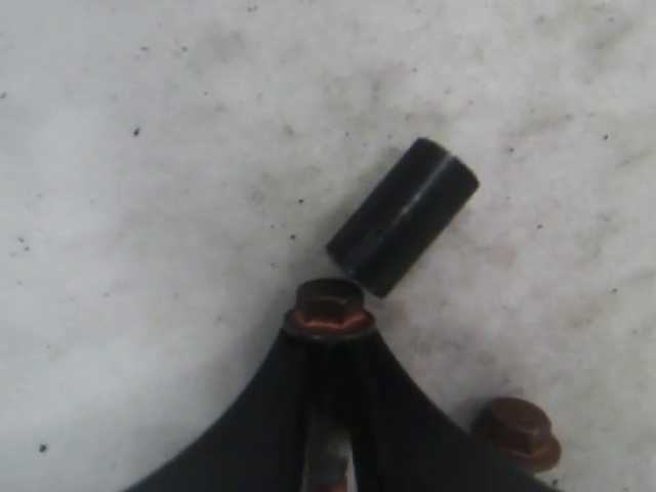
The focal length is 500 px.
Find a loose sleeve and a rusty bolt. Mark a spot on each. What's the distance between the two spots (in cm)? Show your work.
Loose sleeve: at (404, 217), depth ≈ 10.6 cm
Rusty bolt: at (328, 310), depth ≈ 10.5 cm
Difference in the image plane ≈ 2.5 cm
Depth difference = 10.6 - 10.5 = 0.1 cm
Straight-line distance = √(difference in the image plane² + depth difference²) = √(2.5² + 0.1²) = 2.5 cm
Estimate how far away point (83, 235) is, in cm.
11.1
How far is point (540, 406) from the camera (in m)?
0.13
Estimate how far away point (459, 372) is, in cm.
12.9
